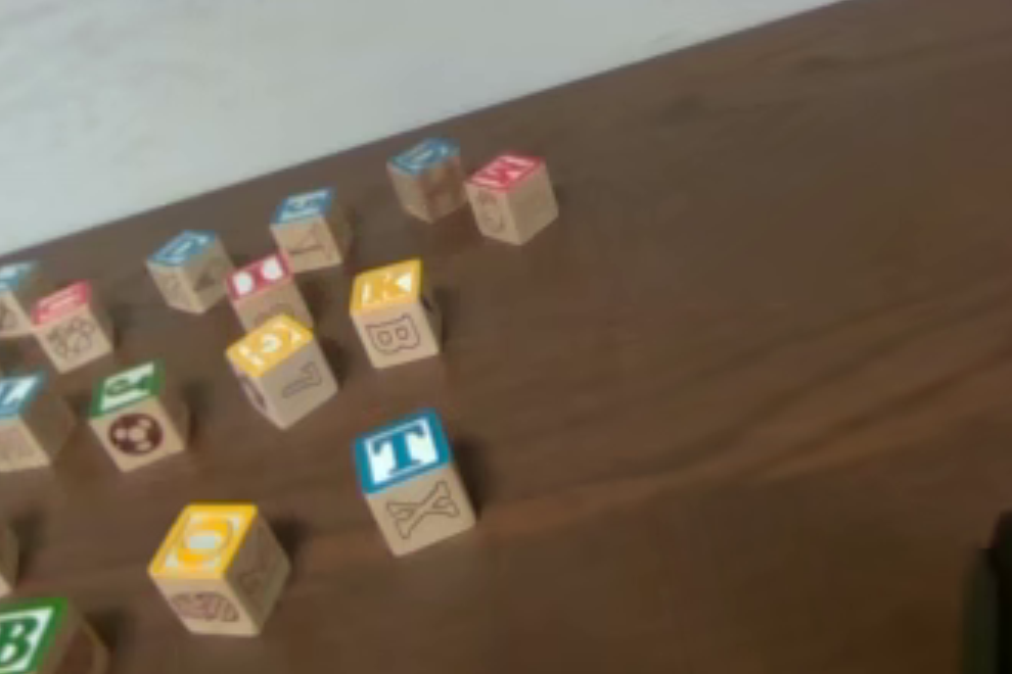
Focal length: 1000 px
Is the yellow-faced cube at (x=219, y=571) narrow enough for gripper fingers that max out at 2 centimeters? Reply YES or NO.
NO
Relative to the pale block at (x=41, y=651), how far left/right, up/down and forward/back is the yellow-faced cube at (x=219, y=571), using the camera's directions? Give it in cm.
5.3 centimeters right, 2.3 centimeters up, 0.5 centimeters forward
